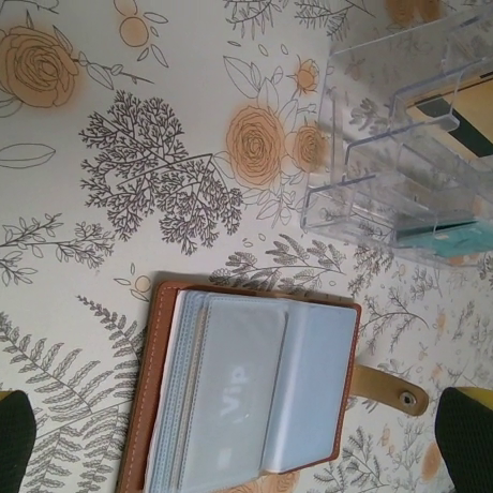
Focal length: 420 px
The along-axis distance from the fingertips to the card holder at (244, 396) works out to 87 millimetres.
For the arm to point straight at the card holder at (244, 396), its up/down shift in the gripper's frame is 82 millimetres down.
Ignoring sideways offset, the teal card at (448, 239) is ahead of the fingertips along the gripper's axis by 203 millimetres.
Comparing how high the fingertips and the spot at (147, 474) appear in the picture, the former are higher.
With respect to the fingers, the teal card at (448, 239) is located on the right.
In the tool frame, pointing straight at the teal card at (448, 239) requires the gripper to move down.
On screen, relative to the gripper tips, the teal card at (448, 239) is higher.
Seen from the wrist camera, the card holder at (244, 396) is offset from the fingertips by 7 millimetres to the right.
